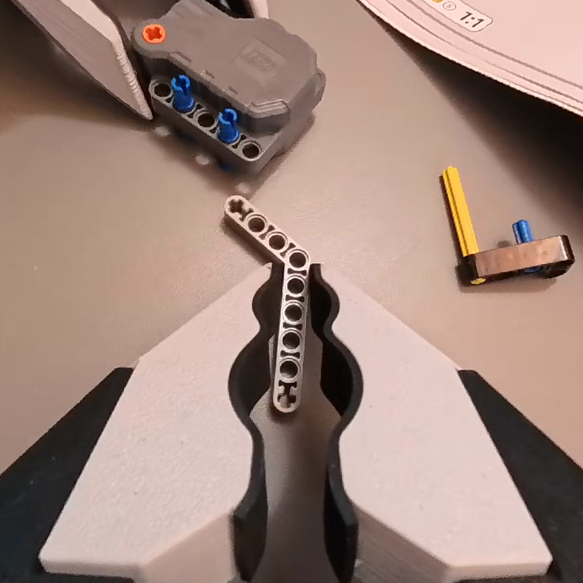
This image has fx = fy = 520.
The image puts the surface at (114, 294) at a depth of 150 mm.
Between the surface at (538, 387) and the surface at (213, 414), the one more in the foreground is the surface at (213, 414).
The surface at (498, 296) is at a depth of 161 mm.
Relative to the camera, the surface at (58, 66) sits at a depth of 173 mm.
The range from the camera to the surface at (150, 341) is 146 mm.
The camera sees the surface at (335, 26) at a depth of 188 mm.
The distance separating the surface at (335, 26) and the surface at (498, 296) is roughly 110 mm.
